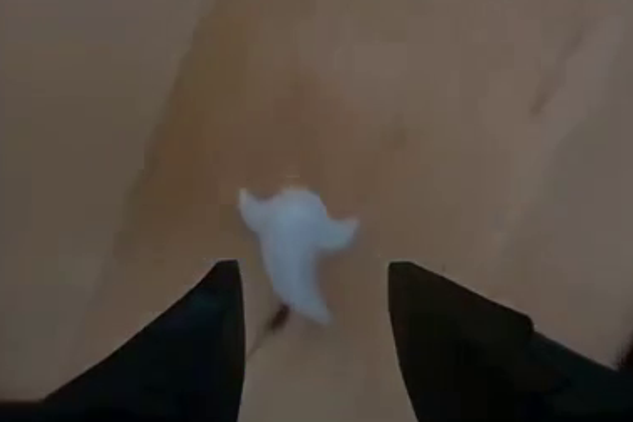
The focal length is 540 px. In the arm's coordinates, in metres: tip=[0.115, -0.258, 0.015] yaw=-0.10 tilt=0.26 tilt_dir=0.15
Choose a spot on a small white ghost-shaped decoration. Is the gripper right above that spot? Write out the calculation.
Small white ghost-shaped decoration: pixel (295, 245)
Going straight down, the gripper lands at: (296, 244)
Error right in the picture ~ 0.000 m
Error up in the picture ~ 0.000 m
Picture right, in the arm's axes = (cos(yaw), sin(yaw)) = (cos(-0.10), sin(-0.10)) = (0.995, -0.100)
Picture up, in the arm's axes = (-sin(yaw), cos(yaw)) = (0.100, 0.995)
Move = error right * picture right + error up * picture up = 0.000 * (0.995, -0.100) + 0.000 * (0.100, 0.995) = (0.000, 0.000) m
New position = tip + move = (0.115, -0.258) + (0.000, 0.000) = (0.115, -0.258) m
Length of the move = sqrt(0.000**2 + 0.000**2) = 0.000 m
Lined up (within 0.02 m)? 0.000 < 0.02, so yes
